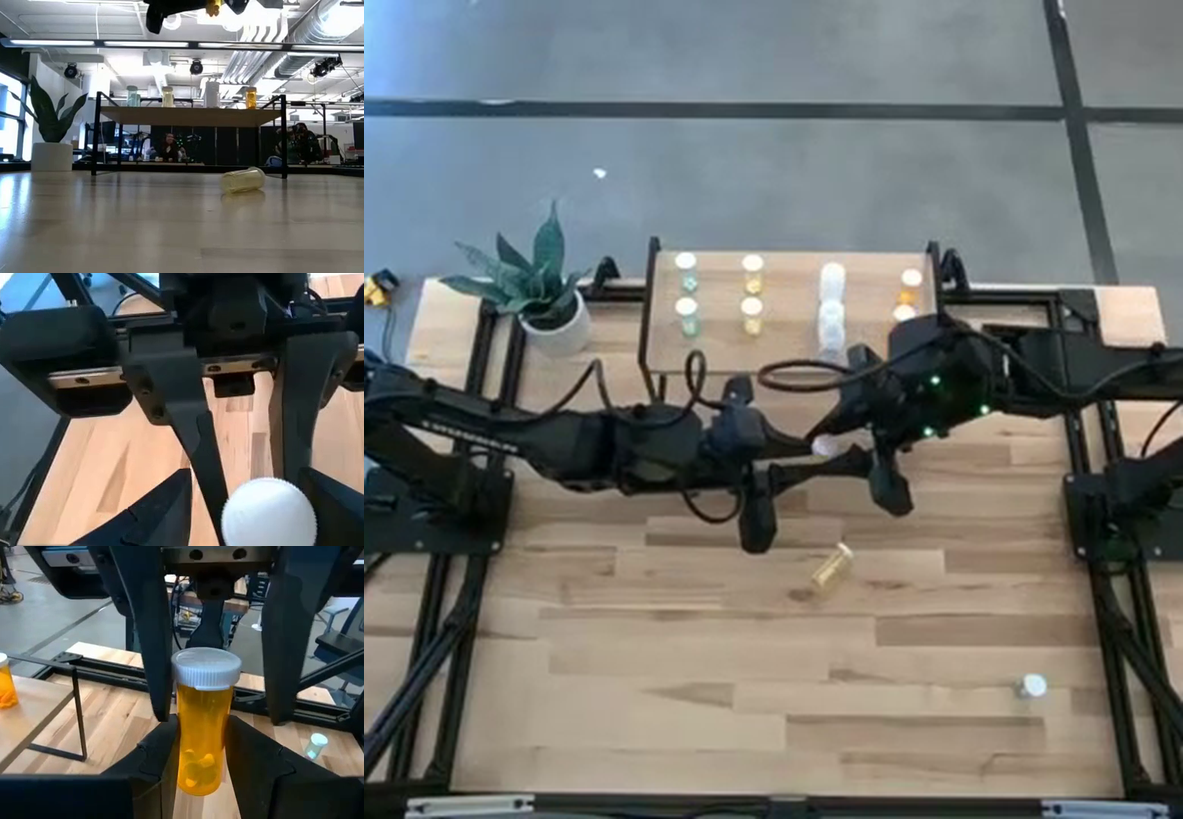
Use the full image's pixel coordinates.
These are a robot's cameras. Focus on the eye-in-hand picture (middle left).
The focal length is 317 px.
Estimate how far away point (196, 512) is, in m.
0.417
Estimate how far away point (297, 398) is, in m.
0.127
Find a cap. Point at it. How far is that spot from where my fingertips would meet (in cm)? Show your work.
Where the fingertips would meet: pixel (250, 480), depth ≈ 10.9 cm
Cap: pixel (269, 526), depth ≈ 8.7 cm
Ahead = object depth - fingertip depth = 8.7 - 10.9 = -2.2 cm
Right of the fingertips ≈ 0.3 cm
Down from the fingertips ≈ 0.9 cm
Straight-line distance = √(ahead² + right² + down²) = √((-2.2)² + 0.3² + 0.9²) = 2.4 cm
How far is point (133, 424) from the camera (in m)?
0.519
